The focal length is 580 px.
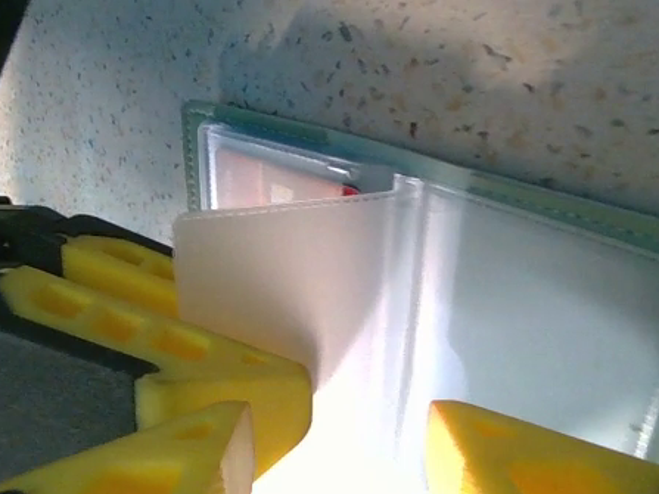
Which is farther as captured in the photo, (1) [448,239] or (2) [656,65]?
(1) [448,239]

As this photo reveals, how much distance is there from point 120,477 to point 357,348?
69 millimetres

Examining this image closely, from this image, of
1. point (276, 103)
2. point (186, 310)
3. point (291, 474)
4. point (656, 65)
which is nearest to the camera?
point (656, 65)

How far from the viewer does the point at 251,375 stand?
108 millimetres

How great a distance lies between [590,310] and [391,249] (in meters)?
0.044

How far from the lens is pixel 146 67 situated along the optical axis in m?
0.201

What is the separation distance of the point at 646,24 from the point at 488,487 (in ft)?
0.256

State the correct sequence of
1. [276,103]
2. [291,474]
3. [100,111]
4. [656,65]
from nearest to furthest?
[656,65] < [291,474] < [276,103] < [100,111]

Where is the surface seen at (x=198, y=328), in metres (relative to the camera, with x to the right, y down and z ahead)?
(-0.026, 0.016, 0.115)

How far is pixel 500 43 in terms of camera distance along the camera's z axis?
0.366ft

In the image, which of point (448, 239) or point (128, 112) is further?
point (128, 112)

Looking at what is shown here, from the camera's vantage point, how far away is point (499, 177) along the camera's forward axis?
12.0cm

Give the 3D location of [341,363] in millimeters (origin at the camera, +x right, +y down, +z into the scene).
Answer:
(3, 26, 132)

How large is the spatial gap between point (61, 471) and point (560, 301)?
0.090m

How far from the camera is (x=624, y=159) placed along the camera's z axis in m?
0.103

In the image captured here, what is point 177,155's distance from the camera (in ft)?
0.670

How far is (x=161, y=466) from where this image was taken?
7.2 centimetres

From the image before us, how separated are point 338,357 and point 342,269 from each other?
2.1 cm

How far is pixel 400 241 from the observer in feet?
0.436

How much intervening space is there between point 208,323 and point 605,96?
86 millimetres

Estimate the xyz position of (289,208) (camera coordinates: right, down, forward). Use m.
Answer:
(-0.008, -0.008, 0.114)

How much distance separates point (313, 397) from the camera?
0.120 meters

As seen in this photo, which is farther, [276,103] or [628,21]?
[276,103]
